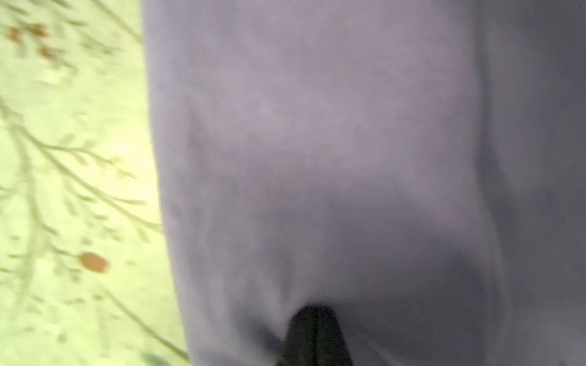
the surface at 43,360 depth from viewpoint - 114 millimetres
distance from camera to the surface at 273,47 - 83 millimetres
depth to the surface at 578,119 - 81 millimetres
